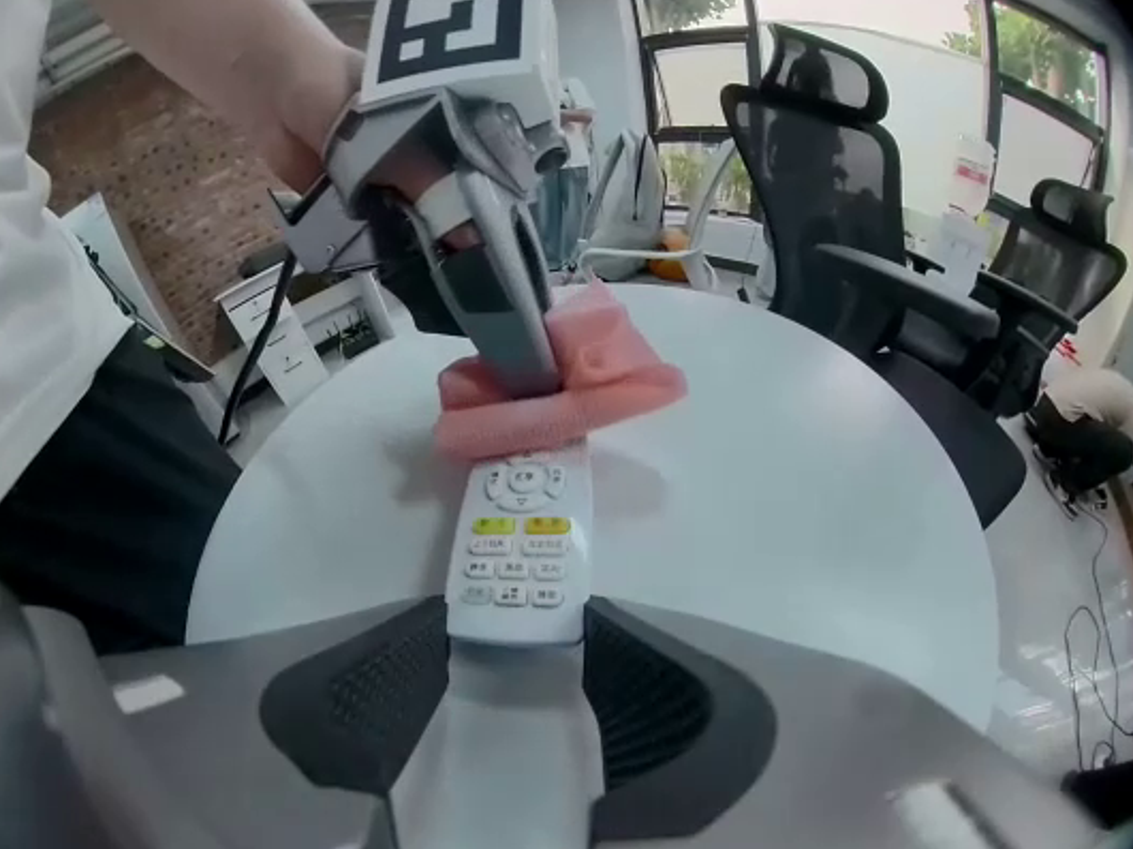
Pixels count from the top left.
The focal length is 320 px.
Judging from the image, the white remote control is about 7.2 cm long.
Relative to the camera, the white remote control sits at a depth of 11.7 cm.
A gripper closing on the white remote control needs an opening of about 5.1 cm.
